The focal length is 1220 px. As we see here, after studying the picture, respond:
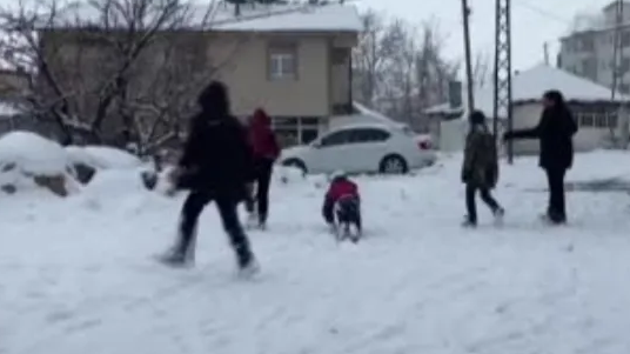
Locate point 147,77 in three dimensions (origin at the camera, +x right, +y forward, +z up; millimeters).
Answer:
(-3988, 28803, 2379)

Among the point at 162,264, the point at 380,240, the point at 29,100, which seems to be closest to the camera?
the point at 162,264

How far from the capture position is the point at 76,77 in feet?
89.9

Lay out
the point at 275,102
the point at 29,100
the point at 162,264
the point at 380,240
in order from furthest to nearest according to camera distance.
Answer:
the point at 275,102 > the point at 29,100 > the point at 380,240 > the point at 162,264

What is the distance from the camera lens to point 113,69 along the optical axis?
27.1m

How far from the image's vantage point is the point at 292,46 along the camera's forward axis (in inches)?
1788

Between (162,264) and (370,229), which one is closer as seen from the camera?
(162,264)

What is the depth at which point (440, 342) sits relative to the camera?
24.3 ft

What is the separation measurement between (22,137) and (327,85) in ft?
90.1

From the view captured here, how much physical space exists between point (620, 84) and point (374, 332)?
59888mm

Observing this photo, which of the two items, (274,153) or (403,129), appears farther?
(403,129)

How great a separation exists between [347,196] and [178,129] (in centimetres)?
1467

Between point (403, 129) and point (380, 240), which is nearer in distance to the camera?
point (380, 240)

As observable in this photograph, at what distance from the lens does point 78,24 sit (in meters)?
29.1

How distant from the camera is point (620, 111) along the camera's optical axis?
55270 mm

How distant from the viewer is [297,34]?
1767 inches

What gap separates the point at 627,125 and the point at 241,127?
158ft

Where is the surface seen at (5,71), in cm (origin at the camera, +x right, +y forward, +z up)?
(-735, 2859, 251)

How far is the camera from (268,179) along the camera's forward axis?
46.1 feet

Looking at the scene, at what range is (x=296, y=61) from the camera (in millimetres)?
45453

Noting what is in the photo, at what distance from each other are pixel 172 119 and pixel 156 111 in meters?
0.44

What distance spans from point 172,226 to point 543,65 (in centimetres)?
4924

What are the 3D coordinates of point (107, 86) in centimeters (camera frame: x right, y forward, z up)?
(-448, 2611, 196)
